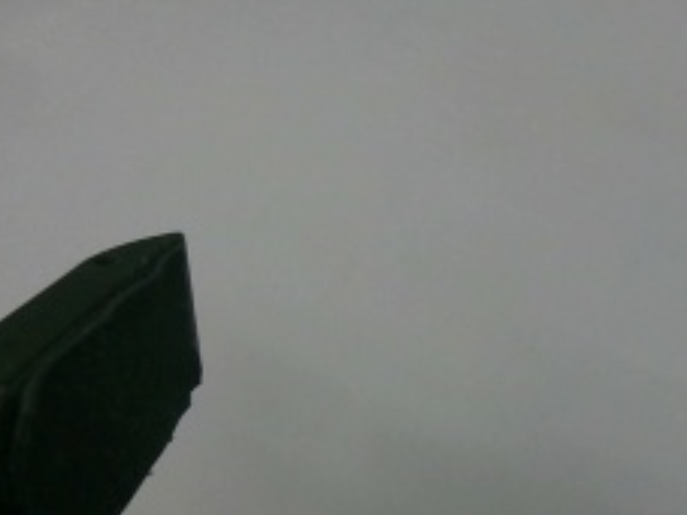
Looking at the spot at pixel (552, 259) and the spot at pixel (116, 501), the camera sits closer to the spot at pixel (116, 501).
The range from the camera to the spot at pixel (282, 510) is 0.157 m.
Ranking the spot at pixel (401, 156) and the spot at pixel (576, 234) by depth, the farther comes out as the spot at pixel (401, 156).
